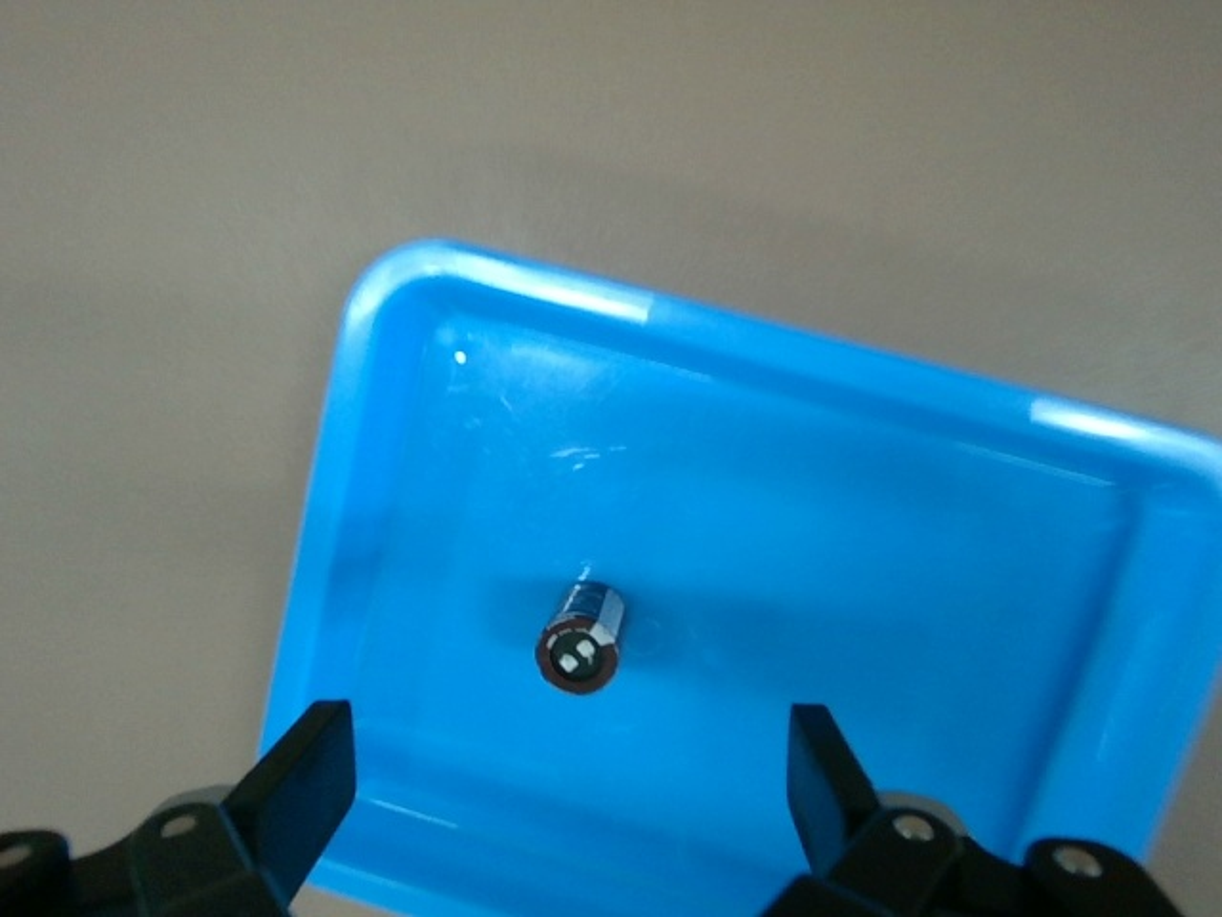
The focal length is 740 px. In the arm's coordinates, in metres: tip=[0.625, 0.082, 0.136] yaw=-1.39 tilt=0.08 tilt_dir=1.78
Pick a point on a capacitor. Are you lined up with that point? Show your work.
Capacitor: pixel (579, 640)
Where the gripper would land: (619, 593)
Error right in the picture: about -0.012 m
Error up in the picture: about -0.008 m
Picture right, in the arm's axes = (cos(yaw), sin(yaw)) = (cos(-1.39), sin(-1.39)) = (0.180, -0.984)
Picture up, in the arm's axes = (-sin(yaw), cos(yaw)) = (0.984, 0.180)
Move = error right * picture right + error up * picture up = -0.012 * (0.180, -0.984) + (-0.008) * (0.984, 0.180) = (-0.010, 0.010) m
Target = tip + move = (0.625, 0.082) + (-0.010, 0.010) = (0.615, 0.092) m
Length of the move = sqrt((-0.010)^2 + 0.010^2) = 0.014 m
Lined up (within 0.02 m)? 0.014 < 0.02, so yes
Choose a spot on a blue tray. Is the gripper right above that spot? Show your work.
Blue tray: pixel (974, 564)
Where the gripper would land: (619, 593)
Error right in the picture: about 0.140 m
Error up in the picture: about 0.009 m
Picture right, in the arm's axes = (cos(yaw), sin(yaw)) = (cos(-1.39), sin(-1.39)) = (0.180, -0.984)
Picture up, in the arm's axes = (-sin(yaw), cos(yaw)) = (0.984, 0.180)
Move = error right * picture right + error up * picture up = 0.140 * (0.180, -0.984) + 0.009 * (0.984, 0.180) = (0.034, -0.136) m
Target = tip + move = (0.625, 0.082) + (0.034, -0.136) = (0.659, -0.054) m
Length of the move = sqrt(0.034^2 + (-0.136)^2) = 0.140 m
Lined up (within 0.02 m)? 0.140 >= 0.02, so no
